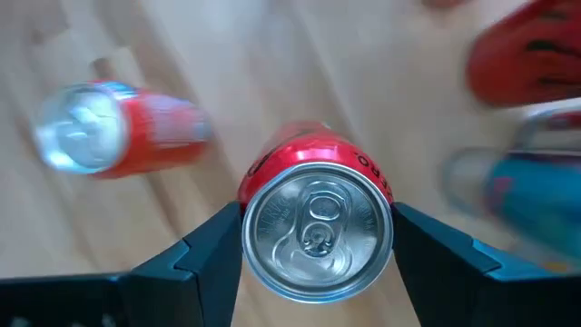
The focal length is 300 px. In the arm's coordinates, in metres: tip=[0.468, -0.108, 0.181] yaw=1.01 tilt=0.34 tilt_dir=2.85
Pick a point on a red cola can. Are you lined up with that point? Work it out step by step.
Red cola can: pixel (523, 71)
Where the gripper would land: (325, 214)
Gap right in the image: about 0.119 m
Gap up in the image: about 0.074 m
Image right, in the arm's axes = (cos(yaw), sin(yaw)) = (cos(1.01), sin(1.01)) = (0.532, 0.847)
Image up, in the arm's axes = (-sin(yaw), cos(yaw)) = (-0.847, 0.532)
Move = gap right * image right + gap up * image up = 0.119 * (0.532, 0.847) + 0.074 * (-0.847, 0.532) = (0.001, 0.140) m
Goal = tip + move = (0.468, -0.108) + (0.001, 0.140) = (0.469, 0.032) m
Length of the move = sqrt(0.001^2 + 0.140^2) = 0.140 m
Lined up (within 0.02 m)? 0.140 >= 0.02, so no
